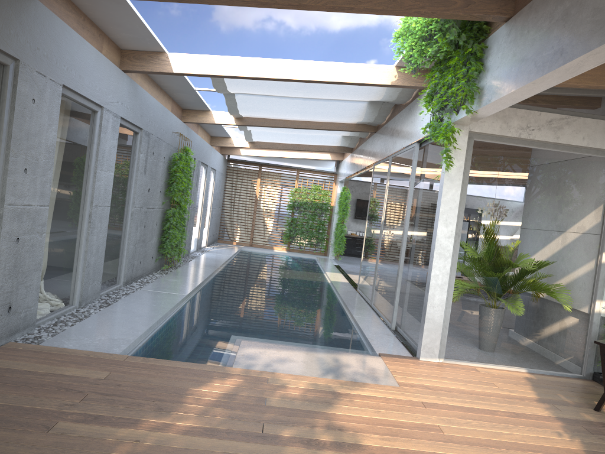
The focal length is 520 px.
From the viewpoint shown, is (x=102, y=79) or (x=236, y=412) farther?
(x=102, y=79)

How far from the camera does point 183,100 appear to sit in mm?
10316

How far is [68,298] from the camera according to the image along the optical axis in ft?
20.5

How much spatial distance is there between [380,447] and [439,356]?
8.77ft

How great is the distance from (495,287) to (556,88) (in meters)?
2.36

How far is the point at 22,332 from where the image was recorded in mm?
5012

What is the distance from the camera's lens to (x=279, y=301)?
29.8 ft

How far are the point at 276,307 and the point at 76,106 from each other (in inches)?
171

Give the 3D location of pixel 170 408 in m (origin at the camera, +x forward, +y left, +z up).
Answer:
(3.75, 0.94, -1.30)

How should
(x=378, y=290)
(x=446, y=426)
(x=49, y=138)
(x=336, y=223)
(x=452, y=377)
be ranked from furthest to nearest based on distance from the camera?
(x=336, y=223)
(x=378, y=290)
(x=452, y=377)
(x=49, y=138)
(x=446, y=426)

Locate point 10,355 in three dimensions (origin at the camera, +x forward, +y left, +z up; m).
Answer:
(4.42, 2.46, -1.08)

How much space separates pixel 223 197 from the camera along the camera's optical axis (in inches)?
761

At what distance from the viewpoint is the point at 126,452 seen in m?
3.04

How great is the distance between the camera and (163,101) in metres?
9.57

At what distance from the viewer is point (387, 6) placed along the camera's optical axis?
4.51m

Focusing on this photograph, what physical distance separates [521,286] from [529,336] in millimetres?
587

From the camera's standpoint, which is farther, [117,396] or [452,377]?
[452,377]

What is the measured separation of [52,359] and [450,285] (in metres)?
4.13

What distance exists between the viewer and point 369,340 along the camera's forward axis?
6750 mm

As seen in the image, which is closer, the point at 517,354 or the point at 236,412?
the point at 236,412

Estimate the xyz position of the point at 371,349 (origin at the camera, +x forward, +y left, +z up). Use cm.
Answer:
(652, -86, -152)

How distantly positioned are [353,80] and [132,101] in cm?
313

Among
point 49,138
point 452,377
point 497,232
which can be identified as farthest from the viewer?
point 497,232
